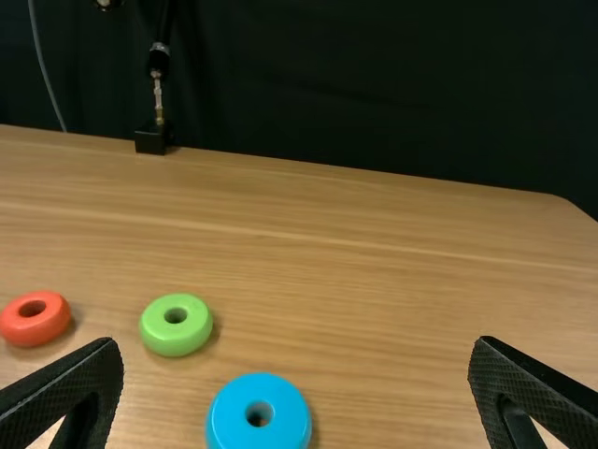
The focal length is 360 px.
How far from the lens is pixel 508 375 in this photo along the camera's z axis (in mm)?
77

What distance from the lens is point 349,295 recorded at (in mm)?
346

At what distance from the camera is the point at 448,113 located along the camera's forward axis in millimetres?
654

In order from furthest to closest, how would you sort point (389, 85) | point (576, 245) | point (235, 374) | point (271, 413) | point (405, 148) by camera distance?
point (405, 148)
point (389, 85)
point (576, 245)
point (235, 374)
point (271, 413)

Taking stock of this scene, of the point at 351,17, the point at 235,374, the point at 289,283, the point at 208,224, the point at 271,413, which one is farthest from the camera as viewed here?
the point at 351,17

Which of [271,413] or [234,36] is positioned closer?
[271,413]

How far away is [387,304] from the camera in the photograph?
341 millimetres

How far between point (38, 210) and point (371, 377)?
1.282 feet

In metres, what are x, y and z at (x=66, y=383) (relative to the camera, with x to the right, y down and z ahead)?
(-0.046, 0.032, 0.073)

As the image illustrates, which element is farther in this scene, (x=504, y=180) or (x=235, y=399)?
(x=504, y=180)

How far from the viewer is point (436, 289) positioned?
37.0 centimetres

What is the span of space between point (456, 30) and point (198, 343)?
2.035ft

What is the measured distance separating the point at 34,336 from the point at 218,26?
551 mm

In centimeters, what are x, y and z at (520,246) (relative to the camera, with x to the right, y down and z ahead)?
(29.5, 2.6, 46.5)

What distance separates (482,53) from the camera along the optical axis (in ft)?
1.980

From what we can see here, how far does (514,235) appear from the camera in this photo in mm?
488

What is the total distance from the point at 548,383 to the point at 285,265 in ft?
1.021

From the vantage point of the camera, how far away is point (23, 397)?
0.208 ft

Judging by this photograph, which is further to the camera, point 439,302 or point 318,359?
point 439,302

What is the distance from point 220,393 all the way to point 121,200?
0.303 metres

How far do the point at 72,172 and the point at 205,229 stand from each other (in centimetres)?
22.8

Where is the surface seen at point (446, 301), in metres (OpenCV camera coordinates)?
(0.151, 0.074, 0.355)

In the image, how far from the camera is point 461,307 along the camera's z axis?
13.78 inches
